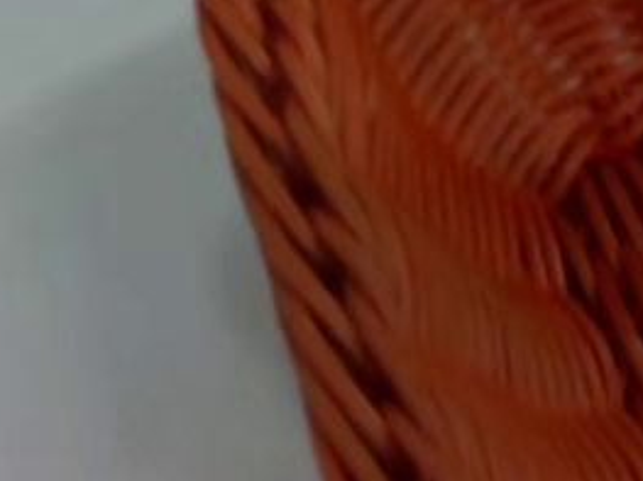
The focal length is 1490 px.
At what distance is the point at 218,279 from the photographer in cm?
30.2

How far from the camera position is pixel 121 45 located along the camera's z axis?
326mm

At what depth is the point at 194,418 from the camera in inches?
11.54

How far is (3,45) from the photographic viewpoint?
33.2 centimetres

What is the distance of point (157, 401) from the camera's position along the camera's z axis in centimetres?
29.6

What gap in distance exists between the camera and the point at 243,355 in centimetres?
29.6

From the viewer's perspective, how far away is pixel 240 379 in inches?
11.58

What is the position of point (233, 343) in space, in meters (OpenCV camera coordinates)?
(-0.017, 0.020, 0.297)

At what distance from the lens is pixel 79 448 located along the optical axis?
0.968 ft

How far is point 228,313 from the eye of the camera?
29.9 centimetres

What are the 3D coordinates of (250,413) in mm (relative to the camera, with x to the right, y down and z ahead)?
(-14, 34, 291)
